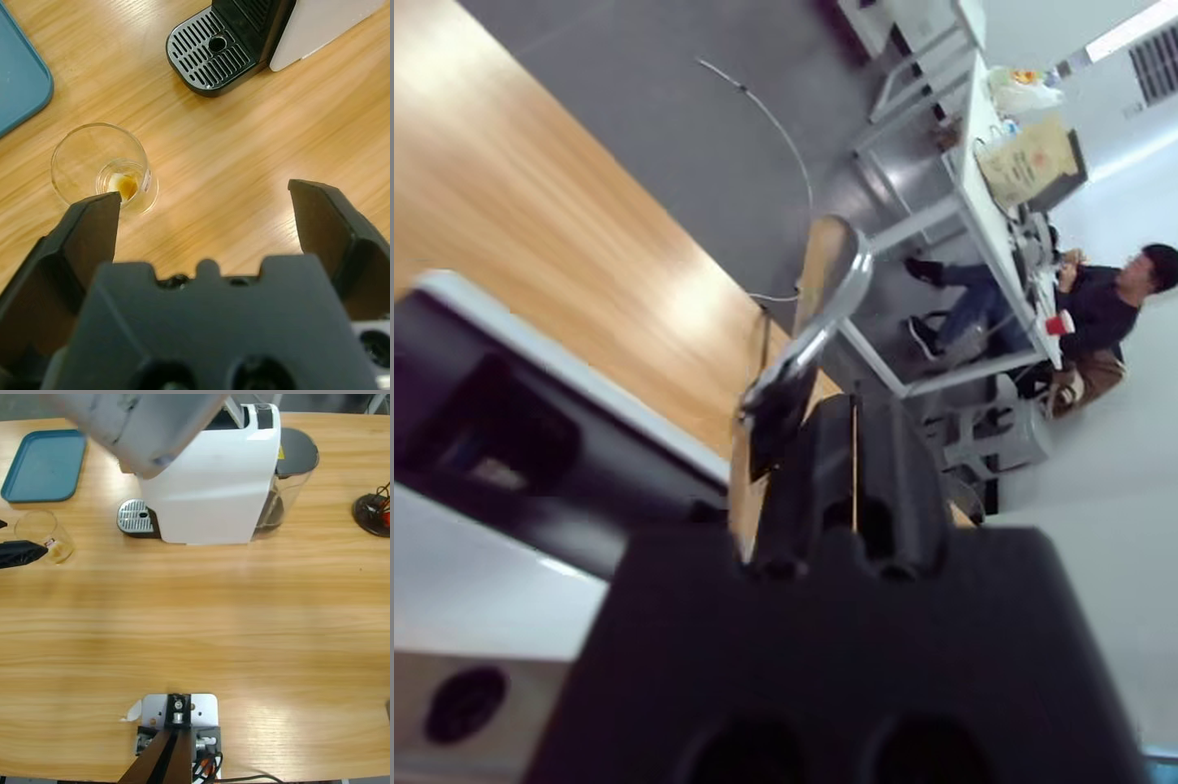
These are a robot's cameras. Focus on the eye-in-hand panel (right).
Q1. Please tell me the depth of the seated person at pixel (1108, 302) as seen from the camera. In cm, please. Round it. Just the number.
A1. 188

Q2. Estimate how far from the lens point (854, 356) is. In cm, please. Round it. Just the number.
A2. 215

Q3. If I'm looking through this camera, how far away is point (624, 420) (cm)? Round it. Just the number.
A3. 18

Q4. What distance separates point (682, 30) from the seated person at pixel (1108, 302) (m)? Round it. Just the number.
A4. 1.97

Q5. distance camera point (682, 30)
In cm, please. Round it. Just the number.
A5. 193

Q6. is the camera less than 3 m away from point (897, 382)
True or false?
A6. True.

